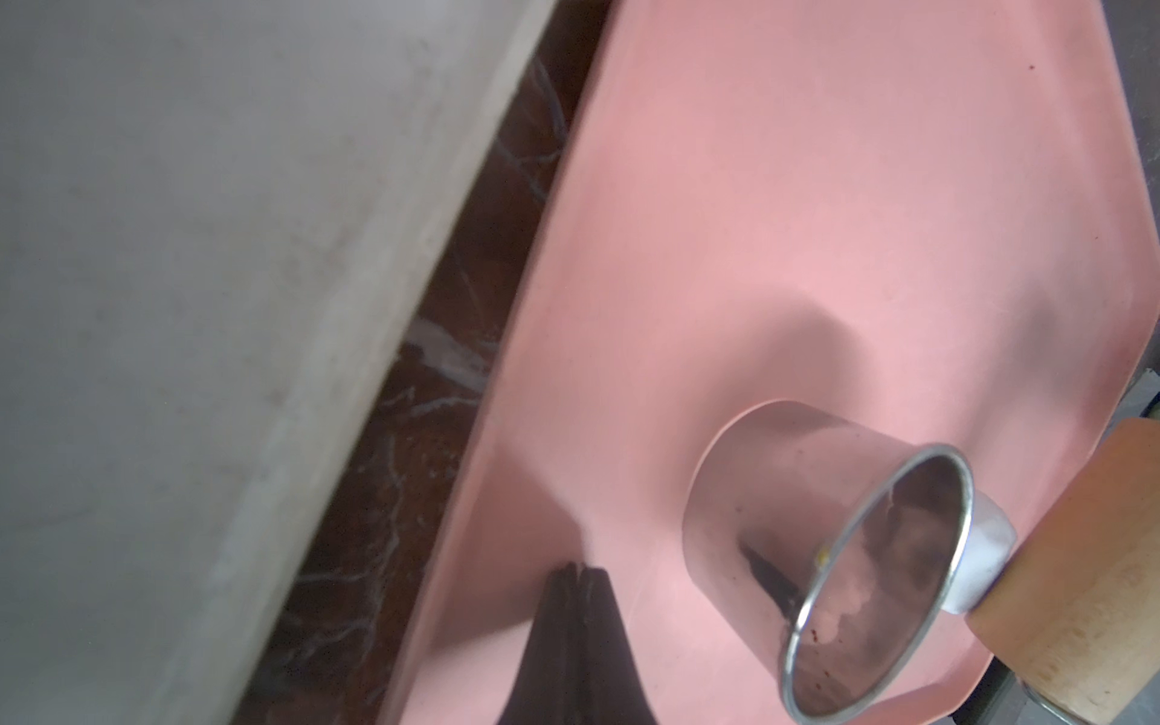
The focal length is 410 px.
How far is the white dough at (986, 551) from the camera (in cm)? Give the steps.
Physical size ~ 4.0 cm
Edges: (969, 611), (999, 508)
Apparent size = sqrt((999 - 969)**2 + (611 - 508)**2) = 107 px
Depth = focal length * physical size / apparent size = 410 * 4.0 / 107 = 15.3 cm
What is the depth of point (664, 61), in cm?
7.4
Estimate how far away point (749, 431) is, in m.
0.105
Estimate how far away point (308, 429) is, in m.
0.063
